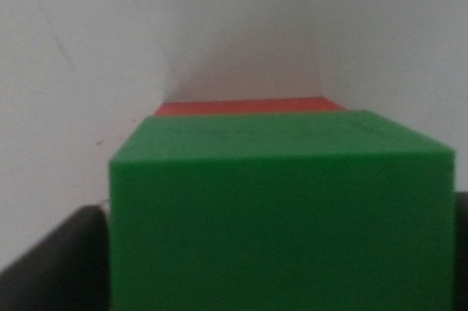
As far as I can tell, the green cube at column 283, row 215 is 0.087 meters from the camera.
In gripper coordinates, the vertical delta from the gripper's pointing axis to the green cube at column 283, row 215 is 0.022 meters up.
